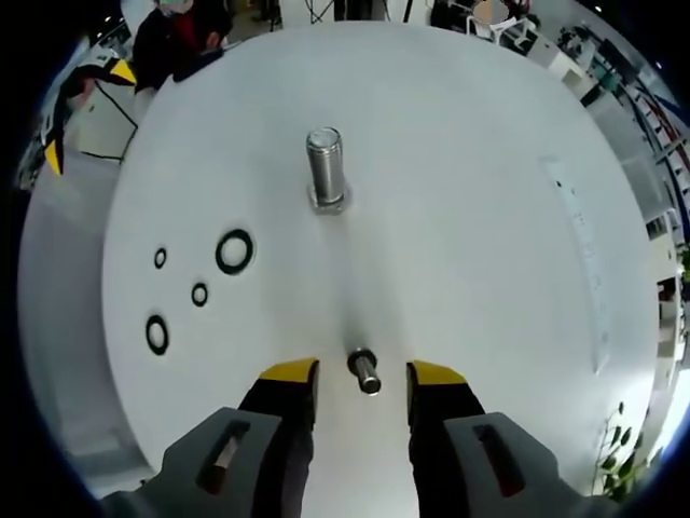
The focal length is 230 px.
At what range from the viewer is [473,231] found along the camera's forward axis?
16.8 centimetres

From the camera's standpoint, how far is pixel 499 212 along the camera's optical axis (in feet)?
0.571

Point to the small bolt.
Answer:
[364, 370]

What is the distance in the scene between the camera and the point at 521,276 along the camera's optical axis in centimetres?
16.1

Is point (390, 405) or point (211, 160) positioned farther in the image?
point (211, 160)

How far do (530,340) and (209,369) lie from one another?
0.877 ft

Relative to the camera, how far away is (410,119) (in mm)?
196

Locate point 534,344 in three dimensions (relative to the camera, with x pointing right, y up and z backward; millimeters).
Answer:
(162, -72, -147)

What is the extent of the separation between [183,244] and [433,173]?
0.227 m

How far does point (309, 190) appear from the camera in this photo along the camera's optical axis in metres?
0.172

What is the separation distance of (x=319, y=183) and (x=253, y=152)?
9.8cm

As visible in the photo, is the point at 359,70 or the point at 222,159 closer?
the point at 222,159

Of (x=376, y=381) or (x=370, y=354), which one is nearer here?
(x=376, y=381)

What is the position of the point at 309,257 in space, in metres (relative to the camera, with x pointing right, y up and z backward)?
(-0.030, 0.004, -0.159)

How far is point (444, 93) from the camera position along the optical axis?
214mm

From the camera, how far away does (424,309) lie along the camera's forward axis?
0.503 ft

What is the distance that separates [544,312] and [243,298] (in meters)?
0.259

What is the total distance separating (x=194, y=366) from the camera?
5.38 inches
